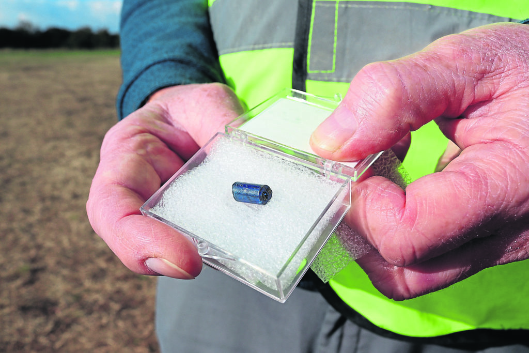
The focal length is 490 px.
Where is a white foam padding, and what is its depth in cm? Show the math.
Pixel: (245, 219)
Endpoints: (164, 194), (329, 218)
Size in the image = √((329 - 164)² + (218 - 194)²) = 167 px
Actual size ≈ 5.5 cm
Distance from the camera = focal length × actual size / size in the image = 490 × 5.5 / 167 = 16.1 cm
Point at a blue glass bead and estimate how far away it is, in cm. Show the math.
Pixel: (251, 193)
Endpoints: (232, 190), (271, 196)
Size in the image = √((271 - 232)² + (196 - 190)²) = 39 px
Actual size ≈ 1.3 cm
Distance from the camera = focal length × actual size / size in the image = 490 × 1.3 / 39 = 16.3 cm
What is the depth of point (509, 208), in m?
0.156
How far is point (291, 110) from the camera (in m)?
0.193
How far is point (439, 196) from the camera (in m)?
0.155
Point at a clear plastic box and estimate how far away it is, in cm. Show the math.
Pixel: (261, 227)
Endpoints: (204, 261), (337, 103)
Size in the image = √((337 - 204)² + (261 - 103)²) = 207 px
Actual size ≈ 6.9 cm
Distance from the camera = focal length × actual size / size in the image = 490 × 6.9 / 207 = 16.3 cm
